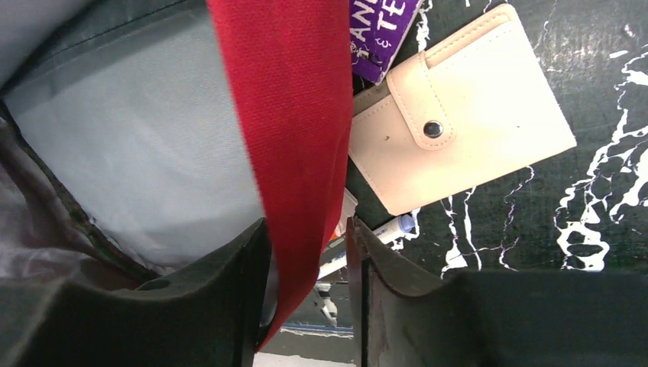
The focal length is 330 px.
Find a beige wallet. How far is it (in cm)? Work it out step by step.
Location: (460, 121)
Opposite edges: (354, 161), (542, 73)
Apparent size = √((542 − 354)² + (161 − 73)²) = 208 px
Actual size ≈ 10.2 cm
Distance = focal length × actual size / apparent size = 330 × 10.2 / 208 = 16.2 cm
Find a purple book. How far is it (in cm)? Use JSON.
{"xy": [381, 17], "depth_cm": 15.2}
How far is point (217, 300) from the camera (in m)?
0.070
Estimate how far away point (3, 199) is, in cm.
26.7
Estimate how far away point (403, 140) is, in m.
0.185
